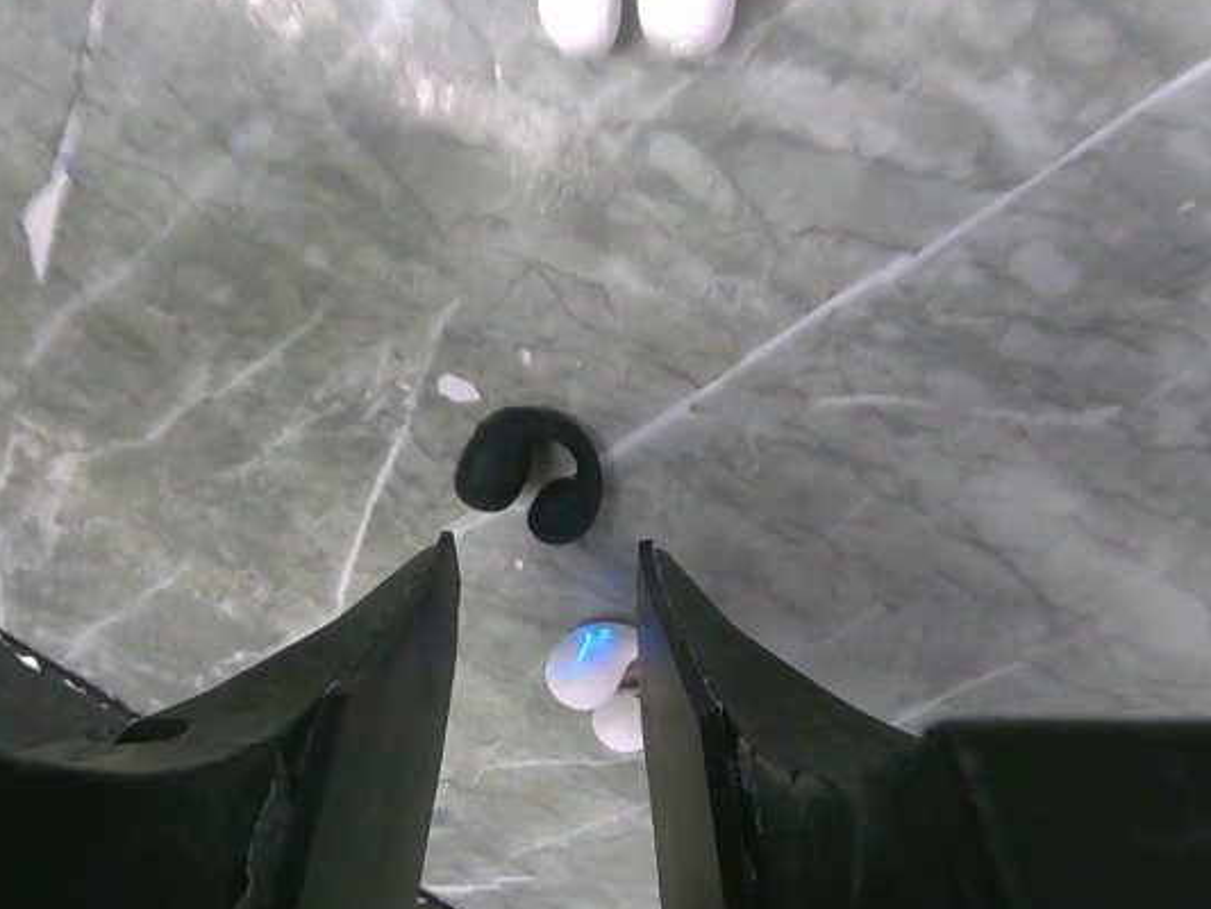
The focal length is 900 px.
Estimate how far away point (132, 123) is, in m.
0.158
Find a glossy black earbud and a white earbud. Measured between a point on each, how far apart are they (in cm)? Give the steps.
Glossy black earbud: pixel (496, 462), depth ≈ 16.1 cm
White earbud: pixel (587, 666), depth ≈ 17.2 cm
Gap in the image plane ≈ 4.3 cm
Depth gap = 17.2 - 16.1 = 1.1 cm
Distance = √(gap in the image plane² + depth gap²) = √(4.3² + 1.1²) = 4.4 cm
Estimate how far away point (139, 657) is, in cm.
22.1
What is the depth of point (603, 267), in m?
0.148
